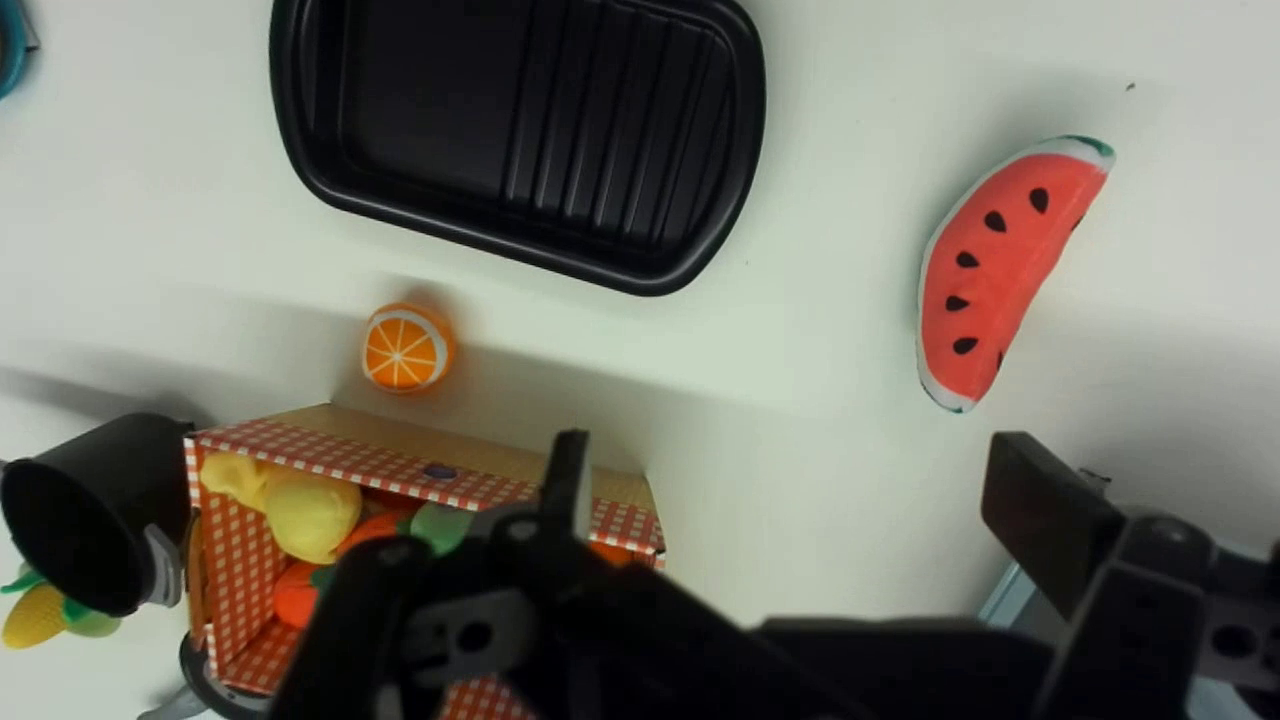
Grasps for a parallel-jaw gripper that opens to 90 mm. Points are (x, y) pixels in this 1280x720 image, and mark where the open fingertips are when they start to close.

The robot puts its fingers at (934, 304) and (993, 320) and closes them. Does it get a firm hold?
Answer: No

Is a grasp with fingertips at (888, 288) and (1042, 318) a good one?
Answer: Yes

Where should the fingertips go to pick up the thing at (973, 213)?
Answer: [[906, 247], [1051, 283]]

